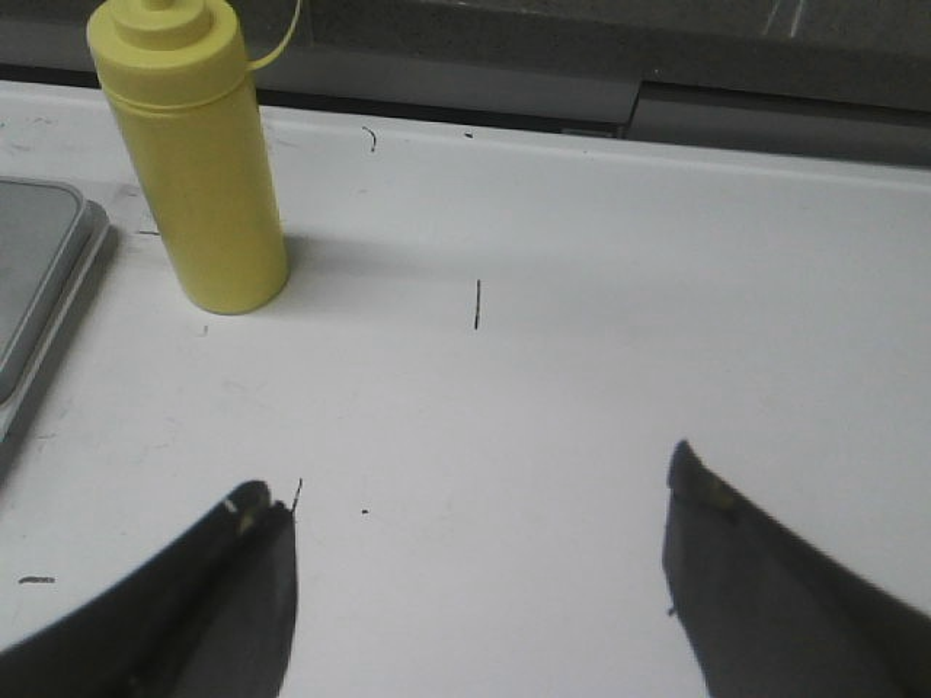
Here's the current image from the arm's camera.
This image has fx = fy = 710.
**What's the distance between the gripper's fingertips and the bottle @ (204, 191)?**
266 mm

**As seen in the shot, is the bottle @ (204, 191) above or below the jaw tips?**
above

